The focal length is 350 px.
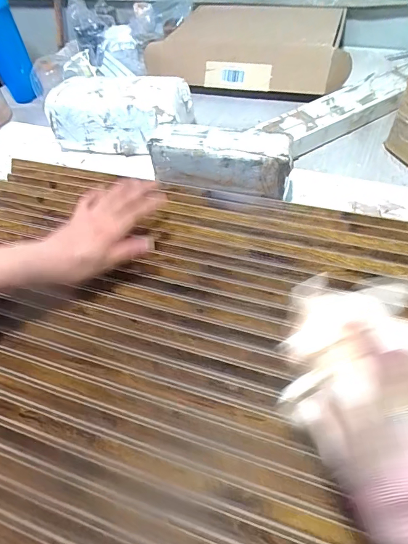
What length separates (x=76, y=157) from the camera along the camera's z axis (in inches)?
28.84

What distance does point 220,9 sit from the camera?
3.447 feet

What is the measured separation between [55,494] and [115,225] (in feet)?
0.859

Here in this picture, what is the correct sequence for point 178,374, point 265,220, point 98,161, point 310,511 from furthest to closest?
point 98,161 > point 265,220 > point 178,374 > point 310,511

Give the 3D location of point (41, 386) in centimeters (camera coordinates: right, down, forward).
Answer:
(-16.7, 11.8, 36.6)

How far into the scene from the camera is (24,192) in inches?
23.01

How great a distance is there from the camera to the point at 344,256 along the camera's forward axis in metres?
0.439

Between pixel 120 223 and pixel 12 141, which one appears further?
pixel 12 141

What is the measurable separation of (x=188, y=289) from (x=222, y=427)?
160 mm

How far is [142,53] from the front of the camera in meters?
0.928

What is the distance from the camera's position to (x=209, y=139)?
20.31 inches

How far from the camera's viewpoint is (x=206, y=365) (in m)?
0.365

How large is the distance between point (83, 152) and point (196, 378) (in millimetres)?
554

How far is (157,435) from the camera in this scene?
0.328 meters

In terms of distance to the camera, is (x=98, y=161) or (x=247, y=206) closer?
(x=247, y=206)

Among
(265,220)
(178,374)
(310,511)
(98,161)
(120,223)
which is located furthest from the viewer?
(98,161)

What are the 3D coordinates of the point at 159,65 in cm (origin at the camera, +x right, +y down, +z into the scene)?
(-11.2, -52.4, 89.9)

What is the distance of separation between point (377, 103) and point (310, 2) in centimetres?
42.1

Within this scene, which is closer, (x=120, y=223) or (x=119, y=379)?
(x=119, y=379)

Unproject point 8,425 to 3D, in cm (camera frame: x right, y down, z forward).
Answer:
(-18.8, 14.8, 34.2)

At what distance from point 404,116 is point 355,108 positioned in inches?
3.97

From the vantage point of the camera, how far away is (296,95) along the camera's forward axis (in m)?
0.773

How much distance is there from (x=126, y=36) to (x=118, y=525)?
41.17 inches
